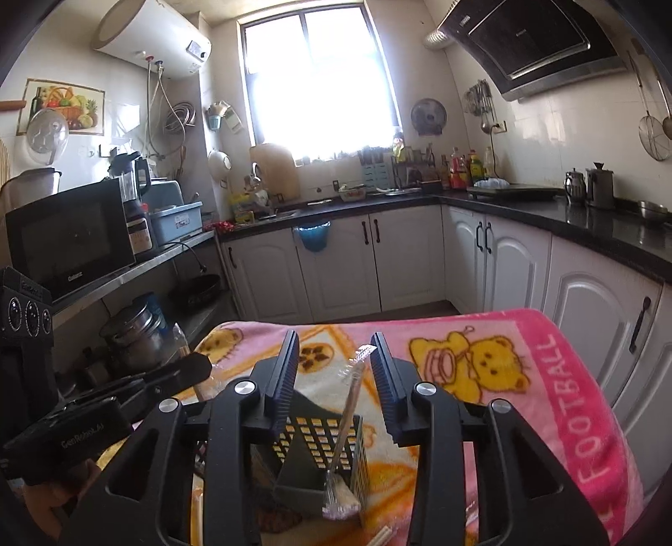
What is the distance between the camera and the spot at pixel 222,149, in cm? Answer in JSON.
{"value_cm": 166.2}
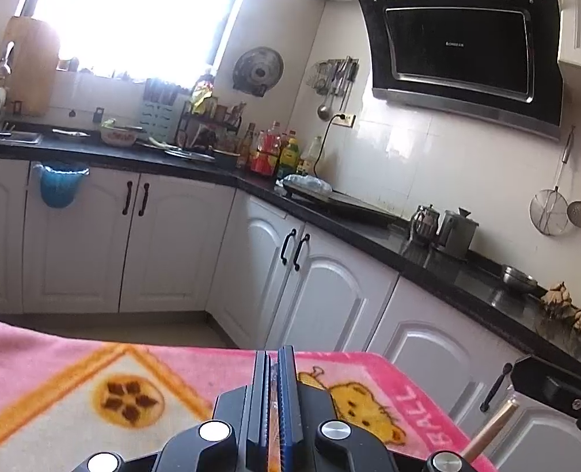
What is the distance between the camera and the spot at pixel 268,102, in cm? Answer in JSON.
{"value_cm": 197.3}
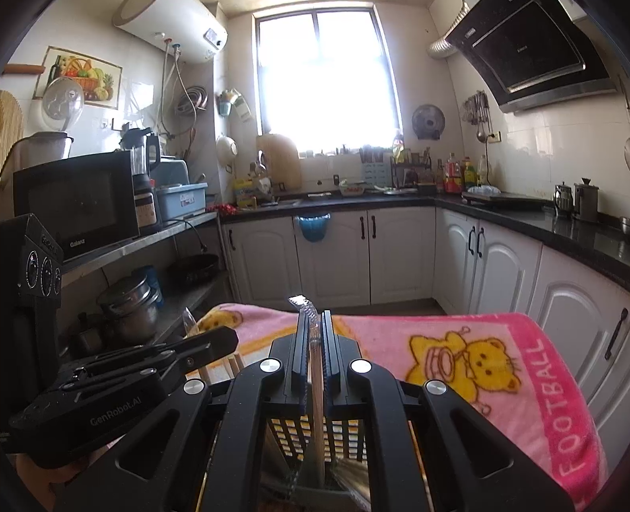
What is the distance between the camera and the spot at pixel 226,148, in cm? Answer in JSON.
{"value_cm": 154.5}
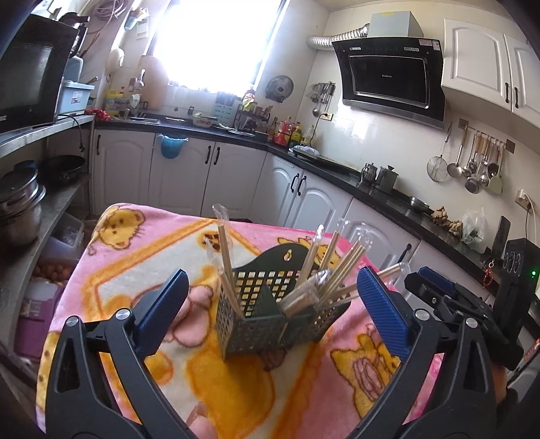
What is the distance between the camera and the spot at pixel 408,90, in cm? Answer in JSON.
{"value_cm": 93.8}
